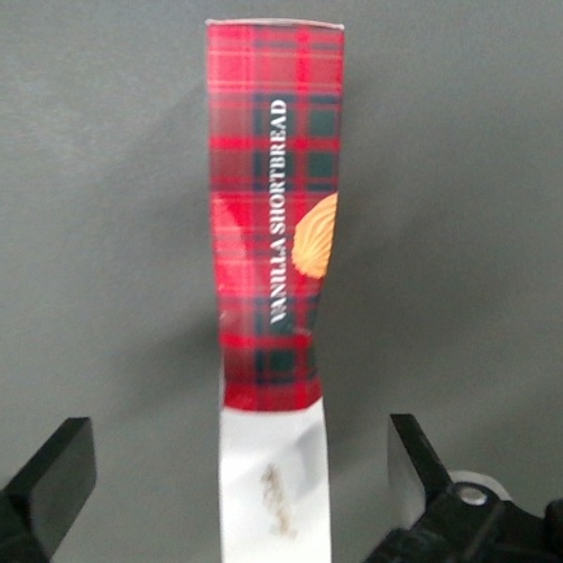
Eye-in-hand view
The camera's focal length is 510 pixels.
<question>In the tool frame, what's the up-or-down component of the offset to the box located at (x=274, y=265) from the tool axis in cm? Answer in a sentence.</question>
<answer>Aligning the fingers with the box located at (x=274, y=265), as seen in the wrist camera, takes a vertical move of 5.0 centimeters up.</answer>
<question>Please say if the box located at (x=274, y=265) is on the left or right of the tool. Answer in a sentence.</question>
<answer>To reach the box located at (x=274, y=265), the hand has to go right.</answer>
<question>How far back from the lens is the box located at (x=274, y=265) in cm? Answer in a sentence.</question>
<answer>The camera's distance to the box located at (x=274, y=265) comes out to 15.6 centimeters.</answer>
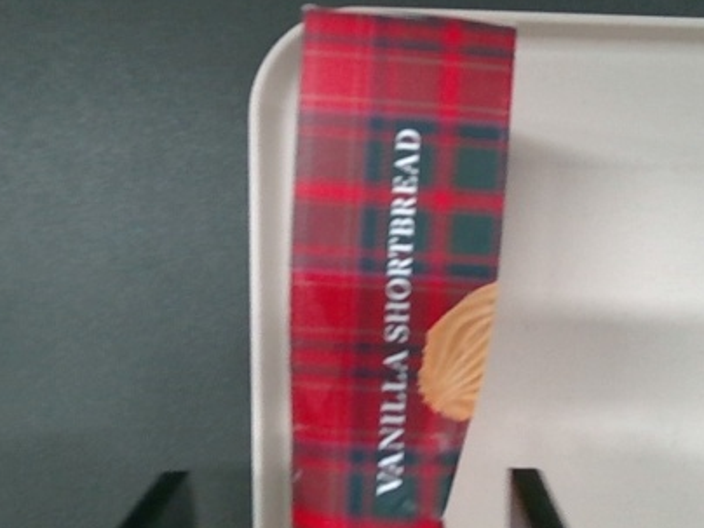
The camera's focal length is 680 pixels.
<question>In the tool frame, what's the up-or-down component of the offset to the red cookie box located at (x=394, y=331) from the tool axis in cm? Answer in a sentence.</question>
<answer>Aligning the fingers with the red cookie box located at (x=394, y=331), as seen in the wrist camera, takes a vertical move of 4.5 centimeters up.</answer>
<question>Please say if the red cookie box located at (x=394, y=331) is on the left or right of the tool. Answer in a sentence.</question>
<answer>To reach the red cookie box located at (x=394, y=331), the hand has to go right.</answer>
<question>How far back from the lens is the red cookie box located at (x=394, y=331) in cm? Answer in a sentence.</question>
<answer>The camera's distance to the red cookie box located at (x=394, y=331) comes out to 13.0 centimeters.</answer>
